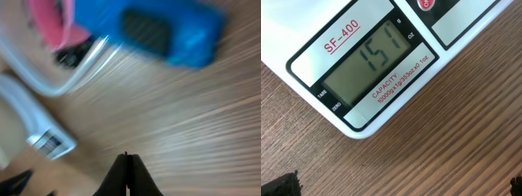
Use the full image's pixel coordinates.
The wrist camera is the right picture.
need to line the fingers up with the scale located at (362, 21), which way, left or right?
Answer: Left
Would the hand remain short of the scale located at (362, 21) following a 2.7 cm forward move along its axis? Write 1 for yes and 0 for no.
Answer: 1
